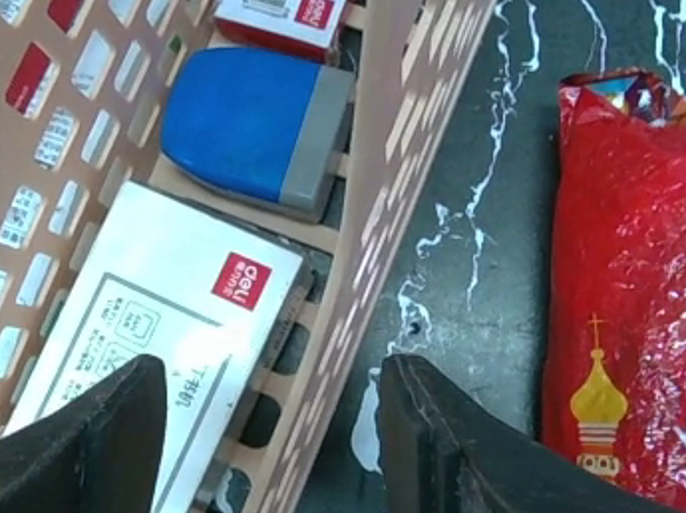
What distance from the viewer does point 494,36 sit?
25.4 centimetres

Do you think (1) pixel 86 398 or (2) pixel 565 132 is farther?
(2) pixel 565 132

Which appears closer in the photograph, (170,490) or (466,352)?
(170,490)

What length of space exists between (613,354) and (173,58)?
0.149 metres

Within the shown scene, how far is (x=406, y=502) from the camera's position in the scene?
0.409 ft

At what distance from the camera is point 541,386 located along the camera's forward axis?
235mm

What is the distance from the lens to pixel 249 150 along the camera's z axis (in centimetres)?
22.5

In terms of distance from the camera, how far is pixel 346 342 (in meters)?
0.214

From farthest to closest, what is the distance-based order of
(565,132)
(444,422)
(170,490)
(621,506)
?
(565,132)
(170,490)
(444,422)
(621,506)

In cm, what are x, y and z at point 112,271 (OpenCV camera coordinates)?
(-6.2, 0.4, 20.8)

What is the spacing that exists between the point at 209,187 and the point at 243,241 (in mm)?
34

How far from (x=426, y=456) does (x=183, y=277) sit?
0.116 meters

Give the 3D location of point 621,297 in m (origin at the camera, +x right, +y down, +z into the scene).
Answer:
(0.072, 0.011, 0.203)

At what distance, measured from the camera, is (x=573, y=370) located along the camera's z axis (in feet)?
0.685

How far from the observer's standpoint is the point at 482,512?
0.079 m

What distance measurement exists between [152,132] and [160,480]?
0.338 feet

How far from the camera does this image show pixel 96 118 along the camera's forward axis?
0.199 metres

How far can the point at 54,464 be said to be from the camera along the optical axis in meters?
0.087

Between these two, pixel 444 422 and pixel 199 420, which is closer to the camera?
pixel 444 422

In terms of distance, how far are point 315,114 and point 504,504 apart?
0.547ft

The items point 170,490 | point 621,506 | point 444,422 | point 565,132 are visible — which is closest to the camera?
point 621,506

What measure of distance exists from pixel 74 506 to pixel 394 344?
6.26 inches

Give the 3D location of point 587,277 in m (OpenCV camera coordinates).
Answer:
(0.065, 0.006, 0.210)
